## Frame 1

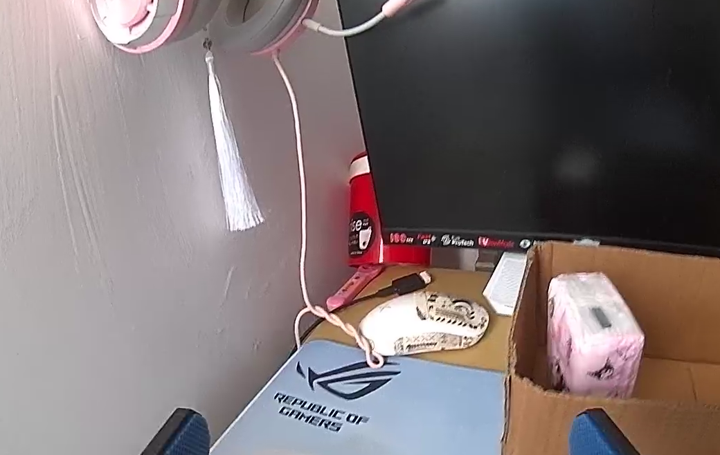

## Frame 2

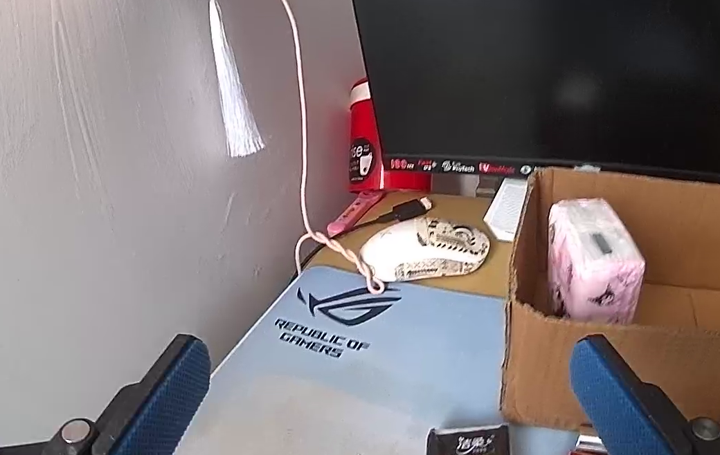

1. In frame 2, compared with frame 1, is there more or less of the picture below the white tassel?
more
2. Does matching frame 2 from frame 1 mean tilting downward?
yes
